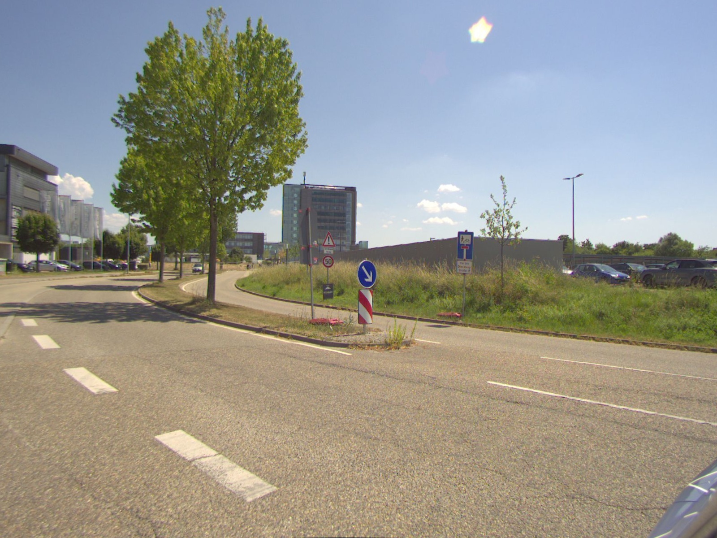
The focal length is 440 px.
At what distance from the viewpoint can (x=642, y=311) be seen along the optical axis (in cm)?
1328

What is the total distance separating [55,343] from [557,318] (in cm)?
1296

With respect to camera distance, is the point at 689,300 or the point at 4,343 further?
the point at 689,300

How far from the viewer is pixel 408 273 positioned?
2054cm

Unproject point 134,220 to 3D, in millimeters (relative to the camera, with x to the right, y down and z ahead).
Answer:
(-14102, -2924, 27576)

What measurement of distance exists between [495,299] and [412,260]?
11850 mm

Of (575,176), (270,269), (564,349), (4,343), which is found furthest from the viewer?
(575,176)

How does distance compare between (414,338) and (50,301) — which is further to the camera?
(50,301)

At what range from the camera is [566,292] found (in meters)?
15.5

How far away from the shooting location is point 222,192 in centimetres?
1586

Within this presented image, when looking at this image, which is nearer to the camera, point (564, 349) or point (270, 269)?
point (564, 349)

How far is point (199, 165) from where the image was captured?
15.4 meters

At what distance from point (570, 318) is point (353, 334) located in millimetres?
7777

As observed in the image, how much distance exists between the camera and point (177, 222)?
87.6 feet

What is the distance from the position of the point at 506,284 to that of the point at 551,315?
8.21 feet

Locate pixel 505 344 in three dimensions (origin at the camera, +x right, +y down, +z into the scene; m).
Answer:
(3.36, 1.67, 10.32)

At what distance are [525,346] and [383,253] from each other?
23.7m

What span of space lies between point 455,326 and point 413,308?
322cm

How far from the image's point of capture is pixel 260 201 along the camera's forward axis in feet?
49.1

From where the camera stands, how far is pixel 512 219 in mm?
16749

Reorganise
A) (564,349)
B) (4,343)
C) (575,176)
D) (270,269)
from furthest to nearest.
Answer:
1. (575,176)
2. (270,269)
3. (564,349)
4. (4,343)

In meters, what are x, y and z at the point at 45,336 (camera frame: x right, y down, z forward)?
(-5.66, 1.18, 7.92)

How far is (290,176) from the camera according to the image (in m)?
14.0
